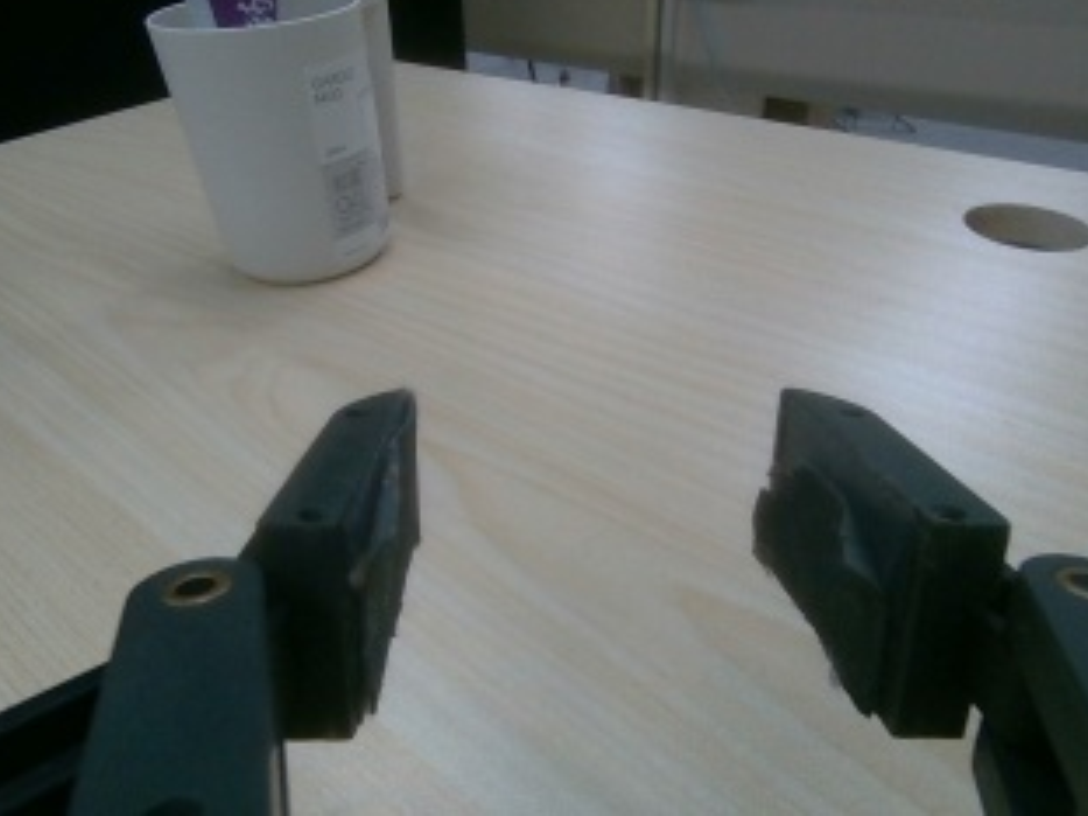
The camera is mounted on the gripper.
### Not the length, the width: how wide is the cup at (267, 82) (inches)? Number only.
2.7

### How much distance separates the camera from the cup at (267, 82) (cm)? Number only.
25.6

